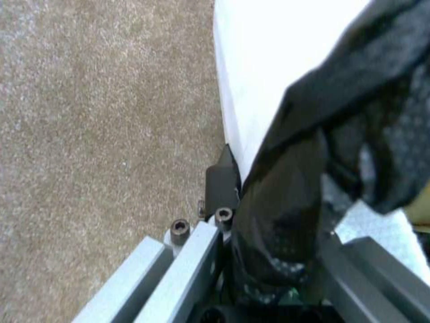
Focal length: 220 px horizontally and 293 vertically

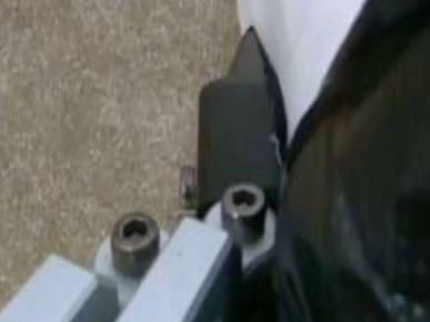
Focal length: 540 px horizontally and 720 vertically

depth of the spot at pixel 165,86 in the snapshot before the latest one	279 mm
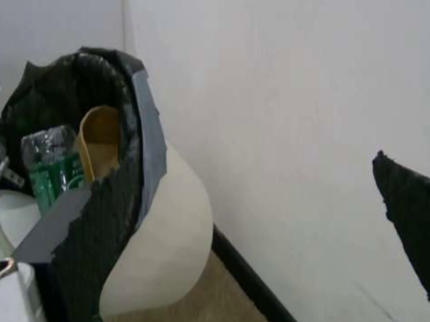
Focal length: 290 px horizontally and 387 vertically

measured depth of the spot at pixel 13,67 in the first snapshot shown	222 mm
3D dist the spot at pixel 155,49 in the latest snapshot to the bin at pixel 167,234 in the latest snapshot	512 mm
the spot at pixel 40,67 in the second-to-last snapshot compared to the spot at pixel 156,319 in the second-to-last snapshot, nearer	the spot at pixel 156,319 in the second-to-last snapshot
